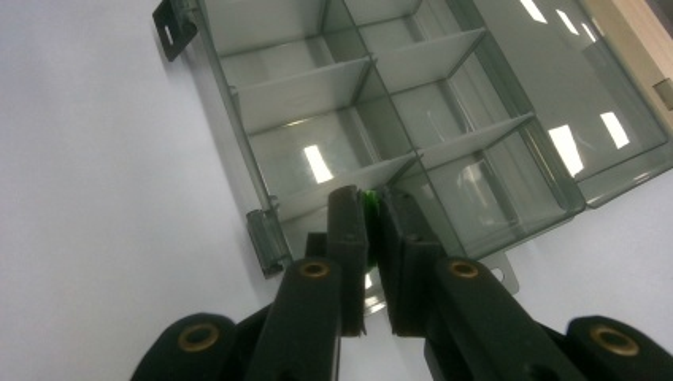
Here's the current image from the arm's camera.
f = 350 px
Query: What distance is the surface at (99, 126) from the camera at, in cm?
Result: around 16.5 cm
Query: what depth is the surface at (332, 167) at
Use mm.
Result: around 178 mm
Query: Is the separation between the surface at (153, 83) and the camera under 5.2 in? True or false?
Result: false
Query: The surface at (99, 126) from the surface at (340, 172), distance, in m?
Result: around 0.119 m
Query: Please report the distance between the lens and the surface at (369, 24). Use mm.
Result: around 207 mm
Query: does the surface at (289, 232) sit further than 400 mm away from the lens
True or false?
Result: false
